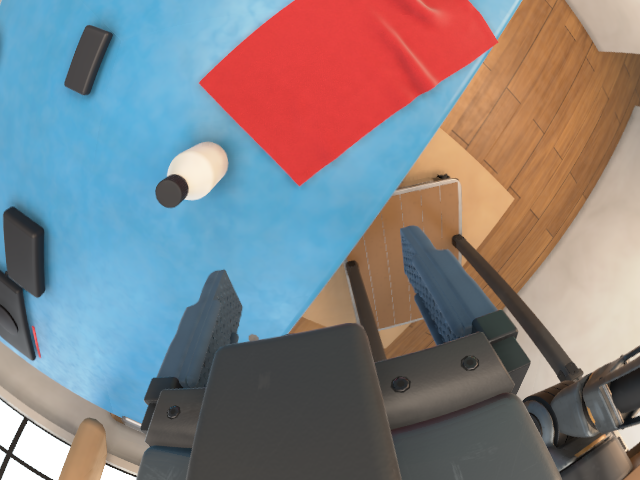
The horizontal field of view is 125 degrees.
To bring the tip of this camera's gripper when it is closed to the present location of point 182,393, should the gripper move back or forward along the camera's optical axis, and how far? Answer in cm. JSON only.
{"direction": "back", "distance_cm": 8.7}

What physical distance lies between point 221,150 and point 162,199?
17.1cm

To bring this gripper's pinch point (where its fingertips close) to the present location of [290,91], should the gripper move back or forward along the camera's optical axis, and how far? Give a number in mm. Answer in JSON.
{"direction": "forward", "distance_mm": 282}

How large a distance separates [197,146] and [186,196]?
4.48 inches

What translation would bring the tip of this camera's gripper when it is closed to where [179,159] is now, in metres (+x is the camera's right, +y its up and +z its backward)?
(-0.196, 0.130, -0.214)

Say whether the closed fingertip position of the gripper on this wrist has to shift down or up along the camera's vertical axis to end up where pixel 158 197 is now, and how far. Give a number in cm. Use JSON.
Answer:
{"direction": "up", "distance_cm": 7.0}

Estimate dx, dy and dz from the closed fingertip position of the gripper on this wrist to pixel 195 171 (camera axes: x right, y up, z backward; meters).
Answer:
(-0.168, 0.110, -0.212)

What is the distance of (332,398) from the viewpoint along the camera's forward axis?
4.0cm

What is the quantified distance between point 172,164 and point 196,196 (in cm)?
5.9

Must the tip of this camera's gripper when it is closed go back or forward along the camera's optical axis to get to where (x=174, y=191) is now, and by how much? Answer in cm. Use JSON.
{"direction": "forward", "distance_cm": 16.9}

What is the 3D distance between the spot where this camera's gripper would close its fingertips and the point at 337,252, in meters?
0.433

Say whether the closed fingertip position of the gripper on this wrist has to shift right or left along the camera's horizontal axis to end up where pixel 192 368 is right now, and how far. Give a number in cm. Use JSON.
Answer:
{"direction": "left", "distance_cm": 4.4}

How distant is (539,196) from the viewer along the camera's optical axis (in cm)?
134.5

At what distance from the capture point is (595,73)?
0.988 meters

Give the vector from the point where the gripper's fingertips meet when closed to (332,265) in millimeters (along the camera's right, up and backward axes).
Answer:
(28, -36, -444)

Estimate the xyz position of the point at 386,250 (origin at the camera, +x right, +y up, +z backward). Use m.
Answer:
(0.293, -0.046, -1.273)

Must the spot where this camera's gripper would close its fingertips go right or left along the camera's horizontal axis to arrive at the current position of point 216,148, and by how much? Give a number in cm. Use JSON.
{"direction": "left", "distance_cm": 16.9}

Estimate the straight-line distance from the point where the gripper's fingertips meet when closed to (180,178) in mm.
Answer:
268

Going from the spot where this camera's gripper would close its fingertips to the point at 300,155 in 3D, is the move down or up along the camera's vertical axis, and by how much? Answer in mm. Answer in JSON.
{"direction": "up", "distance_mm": 162}

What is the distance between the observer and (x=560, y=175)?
1289 millimetres
